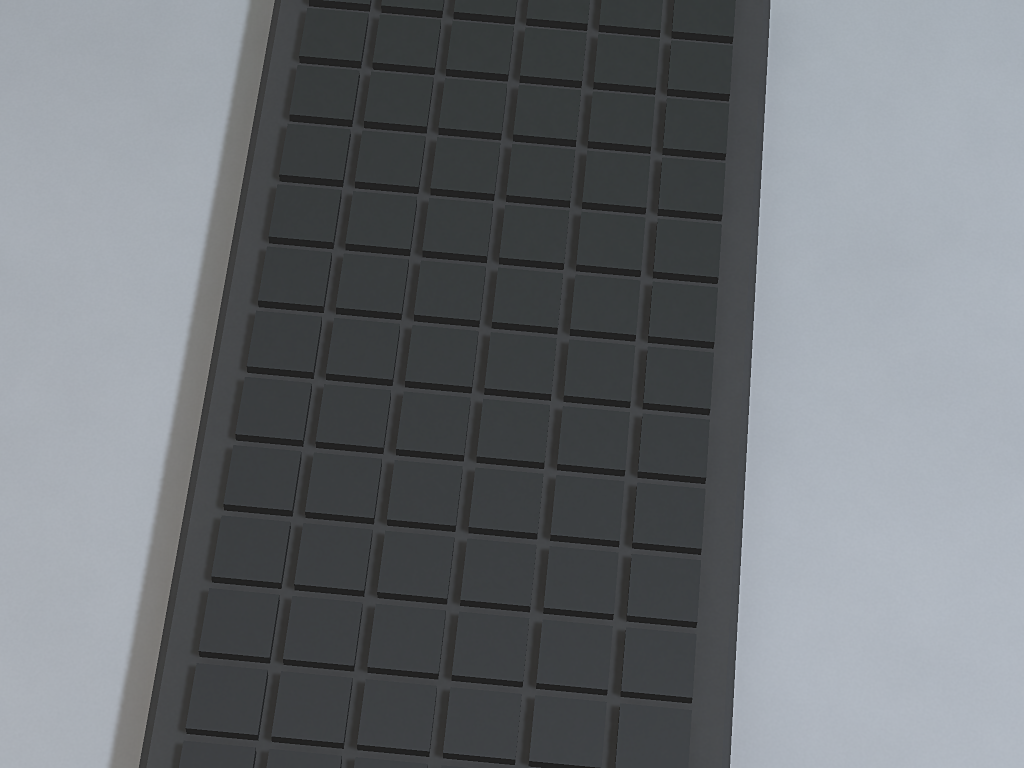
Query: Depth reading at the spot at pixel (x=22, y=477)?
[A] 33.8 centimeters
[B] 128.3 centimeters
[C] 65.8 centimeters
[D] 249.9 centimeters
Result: [C]
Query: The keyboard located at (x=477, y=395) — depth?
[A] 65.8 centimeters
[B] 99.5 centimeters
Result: [A]
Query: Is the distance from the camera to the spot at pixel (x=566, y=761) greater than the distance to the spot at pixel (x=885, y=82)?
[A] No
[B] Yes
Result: [A]
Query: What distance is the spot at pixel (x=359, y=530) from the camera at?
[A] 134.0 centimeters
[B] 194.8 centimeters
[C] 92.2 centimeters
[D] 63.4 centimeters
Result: [D]
